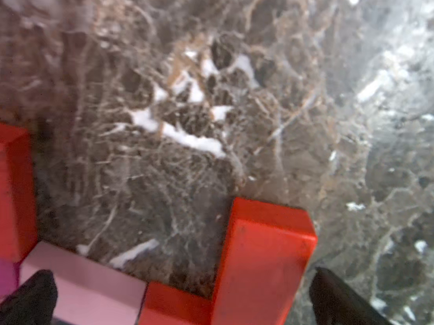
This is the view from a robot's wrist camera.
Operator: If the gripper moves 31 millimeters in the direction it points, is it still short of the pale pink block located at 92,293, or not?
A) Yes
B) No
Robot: B) No
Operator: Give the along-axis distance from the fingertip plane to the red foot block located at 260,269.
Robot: 7 millimeters
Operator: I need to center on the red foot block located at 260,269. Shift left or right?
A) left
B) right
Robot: B) right
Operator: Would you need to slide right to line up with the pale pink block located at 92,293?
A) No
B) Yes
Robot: A) No
